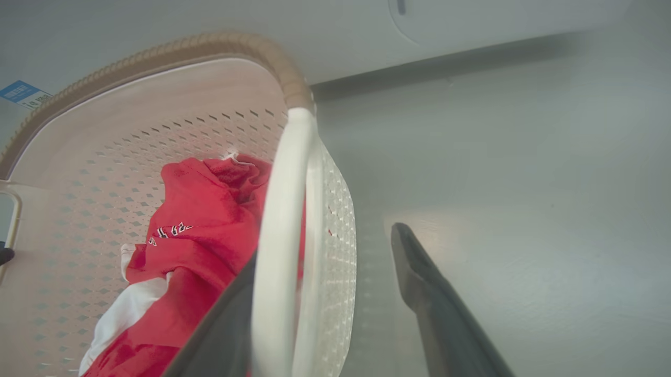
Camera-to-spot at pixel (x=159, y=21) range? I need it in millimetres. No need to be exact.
218 millimetres
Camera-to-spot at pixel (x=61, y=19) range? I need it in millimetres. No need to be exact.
209 millimetres
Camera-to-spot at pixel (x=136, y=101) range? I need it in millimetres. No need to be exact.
173 millimetres
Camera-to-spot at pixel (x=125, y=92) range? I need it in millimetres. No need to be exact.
166 millimetres
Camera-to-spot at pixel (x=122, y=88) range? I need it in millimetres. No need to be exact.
163 millimetres
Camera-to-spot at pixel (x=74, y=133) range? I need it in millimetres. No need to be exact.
189 millimetres
